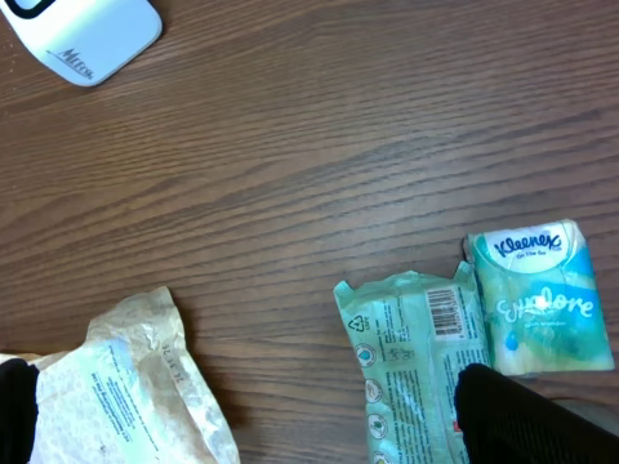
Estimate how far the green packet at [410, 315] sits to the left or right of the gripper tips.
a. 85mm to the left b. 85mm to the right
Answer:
b.
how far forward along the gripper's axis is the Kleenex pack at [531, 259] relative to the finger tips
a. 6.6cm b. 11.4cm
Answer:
b.
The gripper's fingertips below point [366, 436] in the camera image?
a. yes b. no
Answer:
b.
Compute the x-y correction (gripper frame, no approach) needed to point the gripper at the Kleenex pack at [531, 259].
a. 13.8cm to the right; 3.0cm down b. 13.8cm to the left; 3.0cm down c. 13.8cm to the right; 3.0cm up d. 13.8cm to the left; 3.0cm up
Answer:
a.
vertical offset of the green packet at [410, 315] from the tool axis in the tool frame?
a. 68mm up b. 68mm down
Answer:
b.
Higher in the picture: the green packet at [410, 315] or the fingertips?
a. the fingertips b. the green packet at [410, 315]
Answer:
b.
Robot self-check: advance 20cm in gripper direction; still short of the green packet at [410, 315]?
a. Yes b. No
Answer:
b.
